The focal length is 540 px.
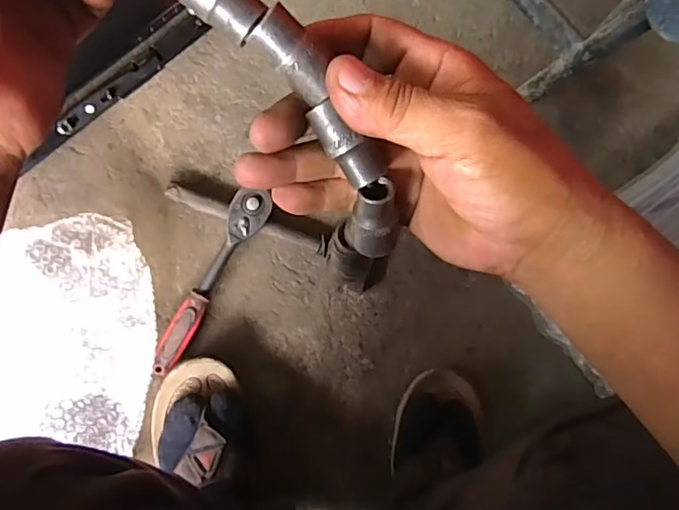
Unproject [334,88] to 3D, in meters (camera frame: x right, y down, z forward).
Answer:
(-0.002, -0.065, 0.211)

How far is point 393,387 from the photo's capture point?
684mm

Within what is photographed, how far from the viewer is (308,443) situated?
0.667 m

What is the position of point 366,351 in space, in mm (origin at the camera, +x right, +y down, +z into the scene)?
(34, 120, 678)

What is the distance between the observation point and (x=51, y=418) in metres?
0.580

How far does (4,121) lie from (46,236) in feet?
1.270

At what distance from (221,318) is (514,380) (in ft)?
1.218

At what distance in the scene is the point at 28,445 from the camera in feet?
0.915

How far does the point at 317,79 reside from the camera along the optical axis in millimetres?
217

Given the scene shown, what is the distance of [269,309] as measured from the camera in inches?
25.95

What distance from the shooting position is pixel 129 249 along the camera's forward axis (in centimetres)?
59.8

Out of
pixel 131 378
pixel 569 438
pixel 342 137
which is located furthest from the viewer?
pixel 131 378

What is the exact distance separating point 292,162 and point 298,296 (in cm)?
43.9

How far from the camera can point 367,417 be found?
677 mm

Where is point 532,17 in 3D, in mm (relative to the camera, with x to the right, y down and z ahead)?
(201, -247, 565)

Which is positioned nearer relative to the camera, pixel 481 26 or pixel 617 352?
pixel 617 352

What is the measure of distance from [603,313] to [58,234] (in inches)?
20.36

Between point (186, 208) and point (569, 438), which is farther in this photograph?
point (186, 208)

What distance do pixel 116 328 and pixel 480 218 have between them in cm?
48.6

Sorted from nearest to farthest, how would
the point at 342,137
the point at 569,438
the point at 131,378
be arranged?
1. the point at 342,137
2. the point at 569,438
3. the point at 131,378

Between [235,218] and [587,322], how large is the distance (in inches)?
17.79

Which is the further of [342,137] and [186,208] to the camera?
[186,208]

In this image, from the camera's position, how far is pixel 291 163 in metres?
0.236
